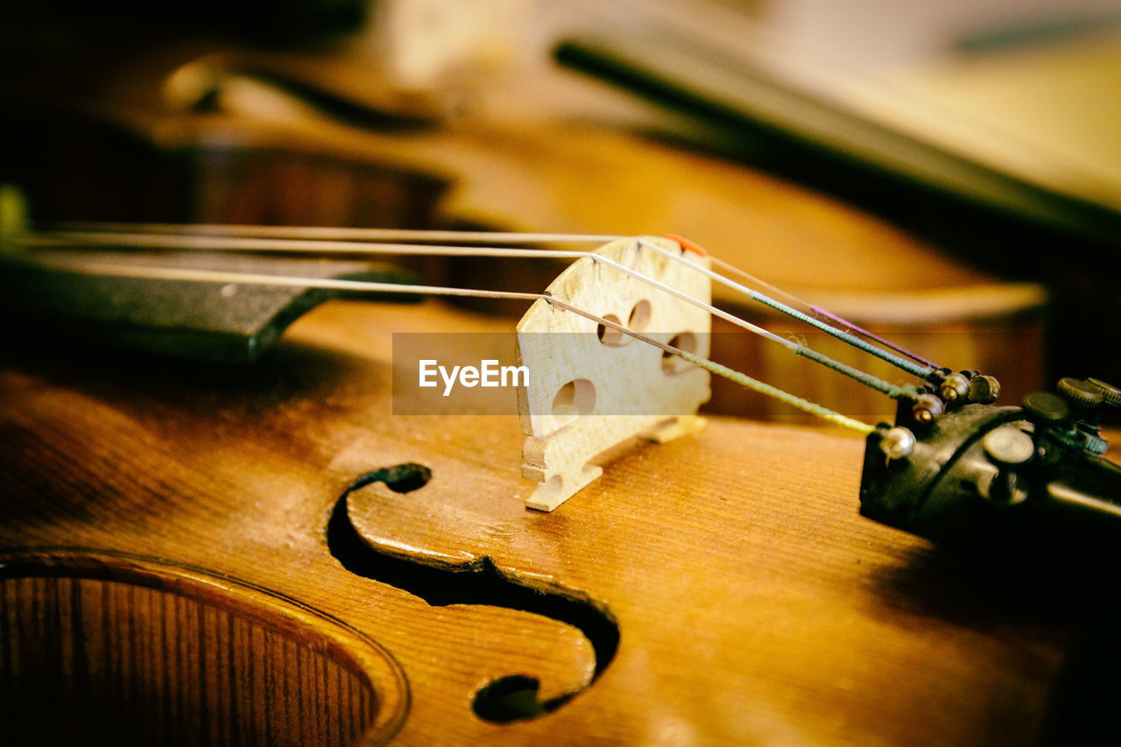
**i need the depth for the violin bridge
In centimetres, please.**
12.9

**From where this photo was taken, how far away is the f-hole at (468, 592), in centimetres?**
12.0

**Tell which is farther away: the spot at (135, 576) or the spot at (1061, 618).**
spot at (135, 576)

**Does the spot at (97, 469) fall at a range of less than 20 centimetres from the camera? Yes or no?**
Yes.

